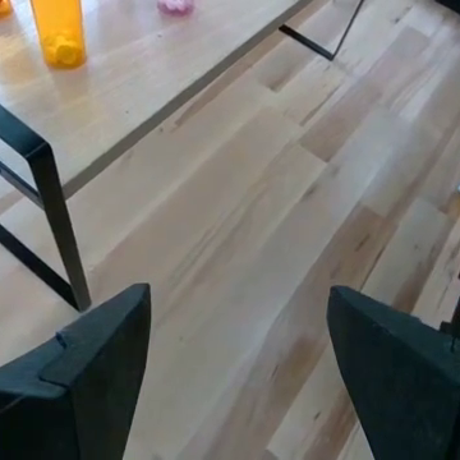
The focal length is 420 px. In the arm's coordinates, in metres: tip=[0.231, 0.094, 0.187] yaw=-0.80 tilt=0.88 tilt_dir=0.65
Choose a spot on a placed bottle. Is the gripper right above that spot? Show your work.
Placed bottle: at (69, 56)
Where the gripper would land: (184, 407)
Error right in the image ≈ -0.078 m
Error up in the image ≈ 0.148 m
Image right, in the arm's axes = (cos(yaw), sin(yaw)) = (cos(-0.80), sin(-0.80)) = (0.697, -0.717)
Image up, in the arm's axes = (-sin(yaw), cos(yaw)) = (0.717, 0.697)
Move = error right × image right + error up × image up = -0.078 × (0.697, -0.717) + 0.148 × (0.717, 0.697) = (0.052, 0.159) m
Goal = tip + move = (0.231, 0.094) + (0.052, 0.159) = (0.283, 0.253) m
Length of the move = √(0.052² + 0.159²) = 0.167 m
Lined up (within 0.02 m)? 0.167 ≥ 0.02, so no
